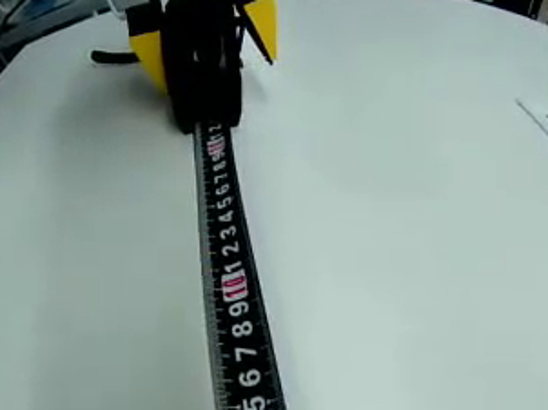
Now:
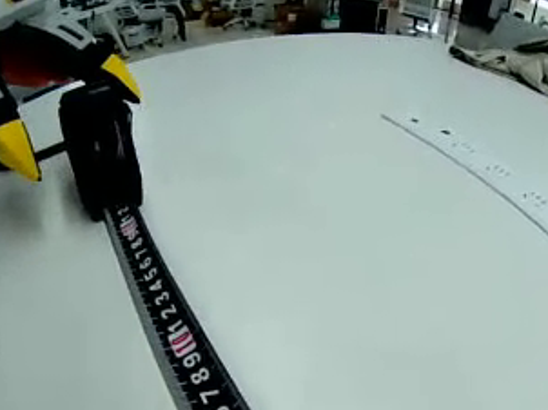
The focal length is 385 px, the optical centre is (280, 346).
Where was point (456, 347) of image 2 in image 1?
[523, 381]
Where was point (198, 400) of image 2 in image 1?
[232, 355]
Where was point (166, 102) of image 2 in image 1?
[299, 32]
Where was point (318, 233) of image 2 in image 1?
[418, 206]
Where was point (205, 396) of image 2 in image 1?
[241, 353]
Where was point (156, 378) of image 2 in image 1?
[199, 316]
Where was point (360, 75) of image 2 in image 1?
[503, 54]
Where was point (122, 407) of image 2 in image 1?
[155, 337]
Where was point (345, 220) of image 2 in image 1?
[451, 201]
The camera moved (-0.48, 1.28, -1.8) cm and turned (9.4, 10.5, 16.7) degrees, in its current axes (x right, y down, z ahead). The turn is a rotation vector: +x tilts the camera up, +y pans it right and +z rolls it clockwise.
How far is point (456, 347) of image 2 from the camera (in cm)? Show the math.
Match in image 1: (523, 381)
Lens distortion: too large to triangulate
Depth by eye ≈ 18.2 cm
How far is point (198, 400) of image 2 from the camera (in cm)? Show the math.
Match in image 1: (232, 355)
Lens distortion: small
Corrected for the turn = (232, 355) rotated by (-9.4, -10.5, -16.7) degrees = (171, 445)
Disparity in y = 445 - 400 = 45 px
Pixels from centre = 445 - 346 = 99 px
Depth = (focal length × move down - pixels from centre × move ahead) / disparity = (385 × 1.28 - 99 × (-1.8)) / 45 = (492.8 - (-178.2)) / 45 = 671 / 45 = 14.9 cm
